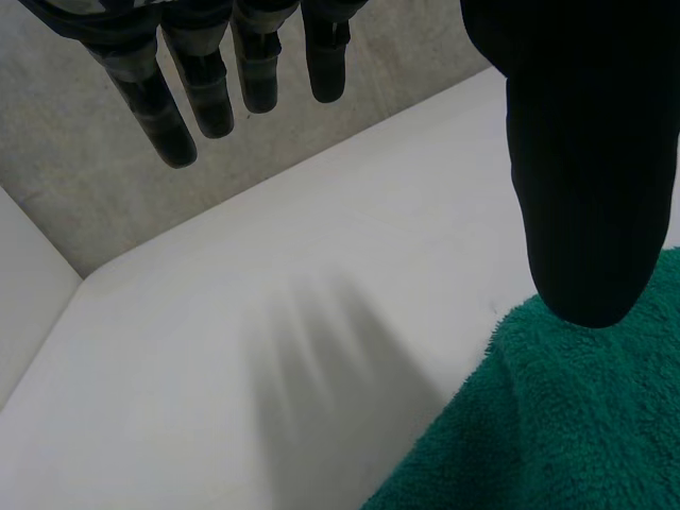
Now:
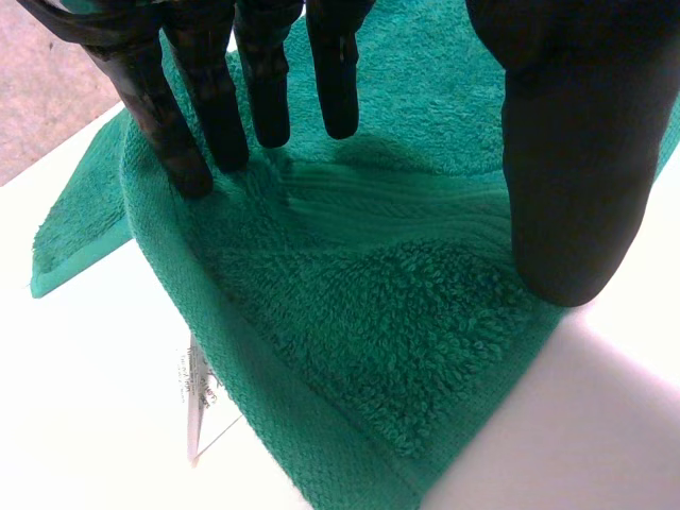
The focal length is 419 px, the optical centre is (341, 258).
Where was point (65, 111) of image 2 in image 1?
[243, 169]
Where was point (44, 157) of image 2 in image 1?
[215, 206]
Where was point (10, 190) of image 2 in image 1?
[187, 233]
